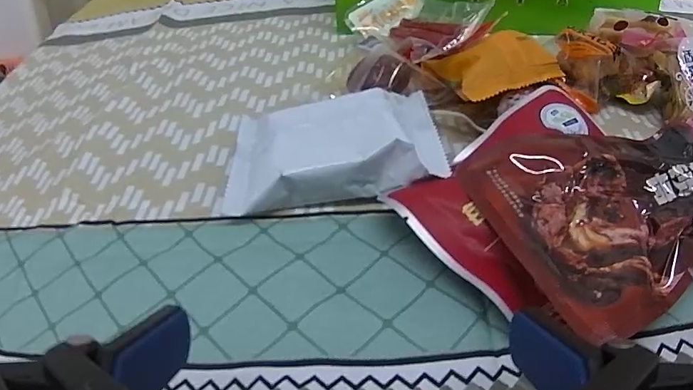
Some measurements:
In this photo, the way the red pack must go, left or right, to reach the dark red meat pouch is right.
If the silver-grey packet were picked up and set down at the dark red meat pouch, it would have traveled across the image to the right.
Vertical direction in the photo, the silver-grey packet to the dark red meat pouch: down.
